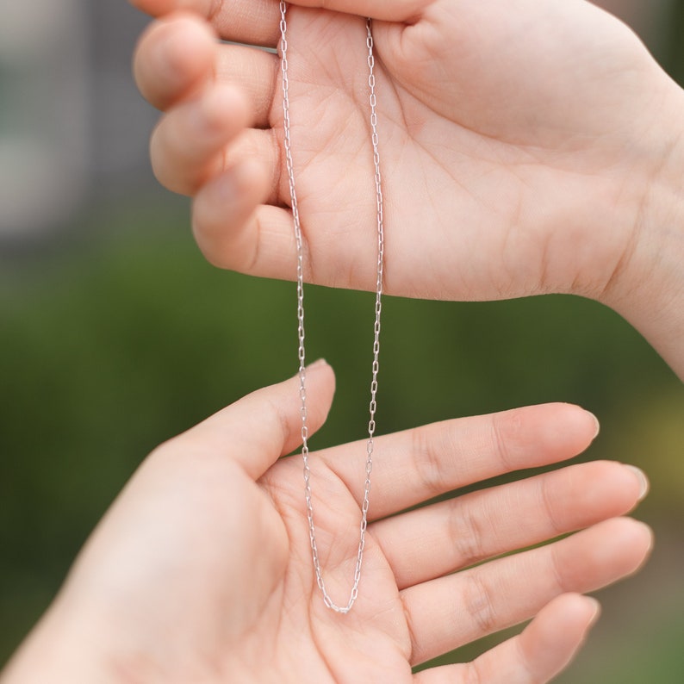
| the hanging necklace located at (301,314) depth (from camera) | 34.0 cm |
| measured depth of point (605,68) | 33.7 cm |
| Distance (point (483,216), the hanging necklace located at (301,314)) | 5.9 cm |
| point (399,205) camera distance | 34.4 cm |
| point (379,463) camera distance | 34.5 cm |
